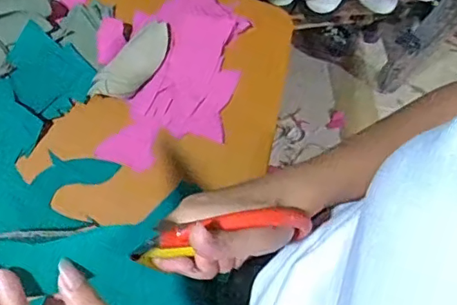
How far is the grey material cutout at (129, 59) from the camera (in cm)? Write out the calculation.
Edges: (163, 21), (91, 97)
Real size ≈ 12.6 cm
Apparent size = √((163 − 91)² + (97 − 21)²) = 105 px
Focal length ≈ 510 px
Distance = focal length × real size / apparent size = 510 × 12.6 / 105 = 61.2 cm
